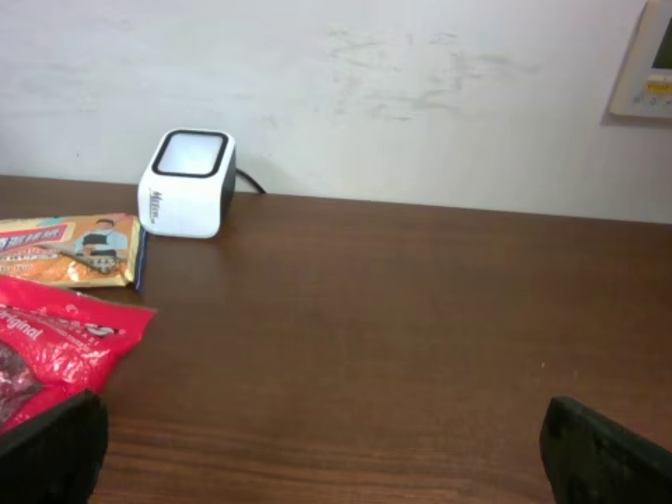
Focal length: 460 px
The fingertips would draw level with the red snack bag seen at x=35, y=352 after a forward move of 15.4 cm.
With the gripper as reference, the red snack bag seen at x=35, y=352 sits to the left.
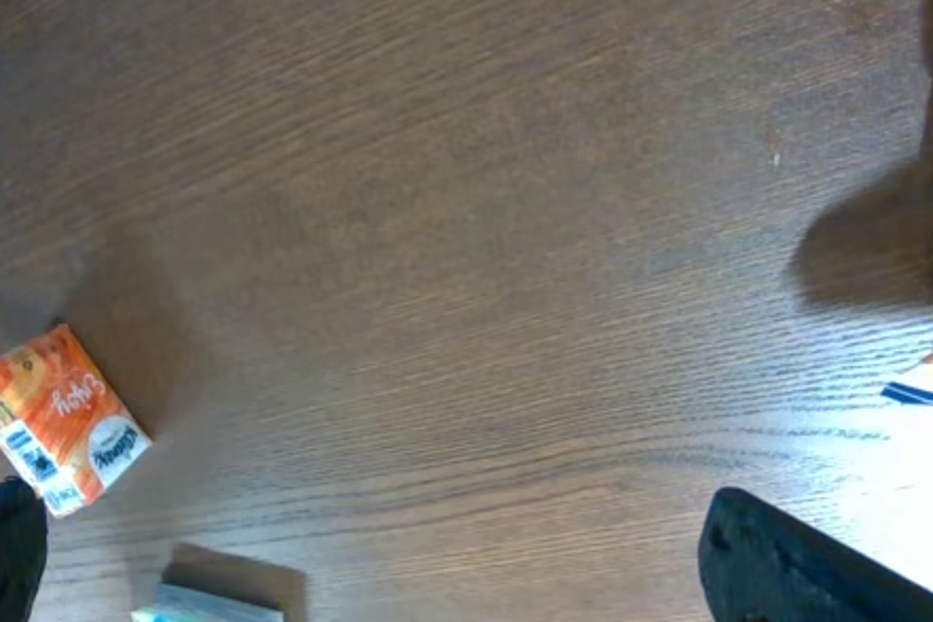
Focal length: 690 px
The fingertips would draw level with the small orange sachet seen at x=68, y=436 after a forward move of 17.2 cm.
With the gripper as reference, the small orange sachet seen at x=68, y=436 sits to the left.
